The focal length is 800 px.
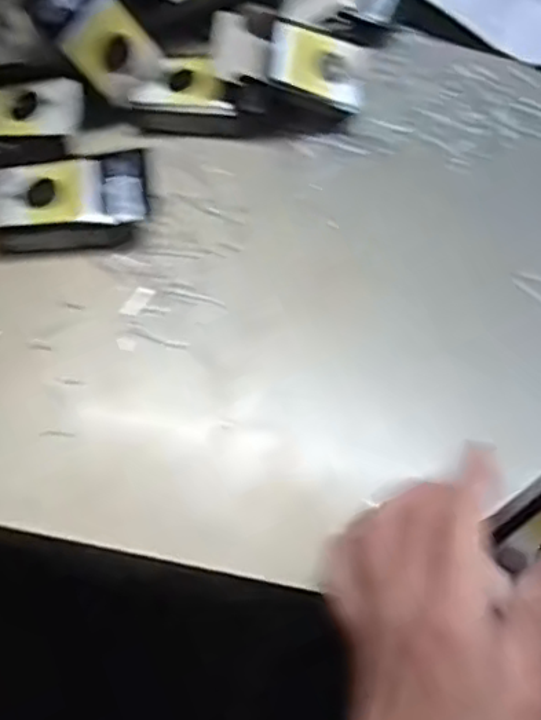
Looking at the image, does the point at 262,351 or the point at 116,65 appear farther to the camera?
the point at 116,65

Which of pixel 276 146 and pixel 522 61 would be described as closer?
pixel 276 146

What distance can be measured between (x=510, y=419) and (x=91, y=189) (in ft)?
0.906

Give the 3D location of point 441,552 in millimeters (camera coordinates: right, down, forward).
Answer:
(65, 73, 316)

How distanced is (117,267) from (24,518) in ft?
0.515

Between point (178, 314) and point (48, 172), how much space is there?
12.3 cm

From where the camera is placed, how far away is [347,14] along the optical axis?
569 millimetres

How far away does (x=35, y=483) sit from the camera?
40.1 cm

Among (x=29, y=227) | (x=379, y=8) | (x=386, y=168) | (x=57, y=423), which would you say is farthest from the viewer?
(x=379, y=8)

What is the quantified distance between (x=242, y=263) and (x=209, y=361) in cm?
6.9

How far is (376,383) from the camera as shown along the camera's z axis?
1.472 ft

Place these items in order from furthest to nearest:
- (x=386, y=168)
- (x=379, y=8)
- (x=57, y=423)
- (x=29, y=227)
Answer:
(x=379, y=8), (x=386, y=168), (x=29, y=227), (x=57, y=423)

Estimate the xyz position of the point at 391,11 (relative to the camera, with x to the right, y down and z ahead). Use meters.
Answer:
(0.089, -0.257, 0.576)

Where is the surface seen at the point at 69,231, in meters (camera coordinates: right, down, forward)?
(-0.122, -0.078, 0.471)

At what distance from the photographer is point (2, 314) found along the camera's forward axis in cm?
44.7

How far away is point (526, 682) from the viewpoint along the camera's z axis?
0.986 ft

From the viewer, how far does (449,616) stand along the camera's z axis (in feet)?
0.983

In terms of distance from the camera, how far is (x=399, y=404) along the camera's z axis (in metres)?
0.441

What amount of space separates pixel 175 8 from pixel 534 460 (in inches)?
15.44

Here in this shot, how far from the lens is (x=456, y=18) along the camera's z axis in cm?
58.4

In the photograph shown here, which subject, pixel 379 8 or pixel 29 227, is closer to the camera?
pixel 29 227

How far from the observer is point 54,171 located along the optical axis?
47.5 cm

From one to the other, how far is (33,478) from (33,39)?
0.277 m
